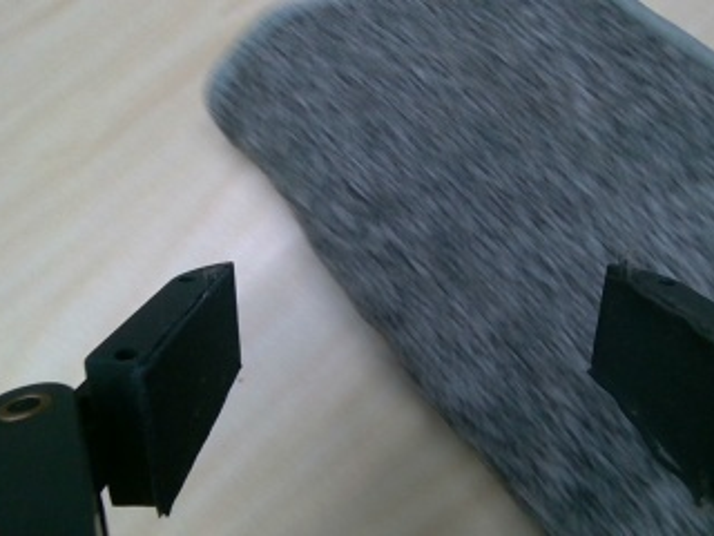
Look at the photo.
### So how far is the spot at pixel (x=141, y=206) from the spot at pixel (x=253, y=166) (centimeters)? Reply in plain English.
My estimate is 4.1 centimeters.

### Which is farther out, the spot at pixel (x=141, y=206) or the towel at (x=527, y=224)? Reply in plain English.
the spot at pixel (x=141, y=206)

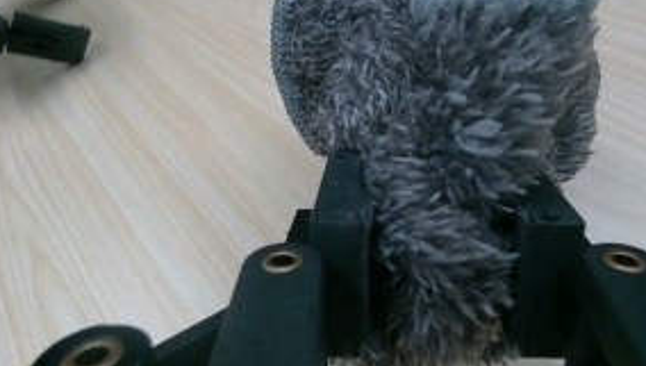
### So how far is the fluffy grey cloth at (x=449, y=92) from the spot at pixel (x=253, y=273) (centimeters)? Reply in plain English.
My estimate is 4.5 centimeters.

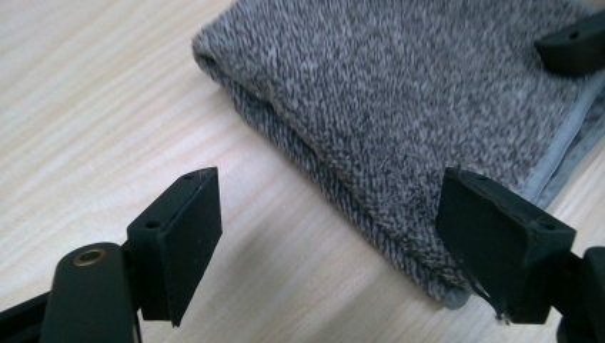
### So how far is the spot at pixel (x=585, y=190) from the towel at (x=400, y=107) (centimeters)? Reply in plain English.
My estimate is 8.7 centimeters.

